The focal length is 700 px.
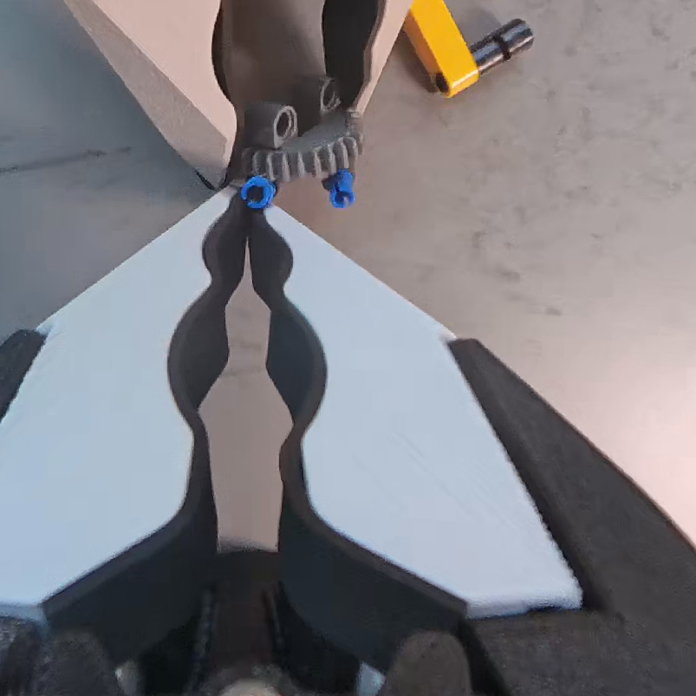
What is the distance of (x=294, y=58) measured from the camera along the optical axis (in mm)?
153

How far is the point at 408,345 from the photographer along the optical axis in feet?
0.316

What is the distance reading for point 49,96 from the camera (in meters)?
0.138

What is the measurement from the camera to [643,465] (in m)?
0.202

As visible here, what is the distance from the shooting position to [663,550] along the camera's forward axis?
0.248 feet

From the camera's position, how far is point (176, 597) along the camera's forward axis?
7.5cm

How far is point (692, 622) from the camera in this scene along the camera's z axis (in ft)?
0.230
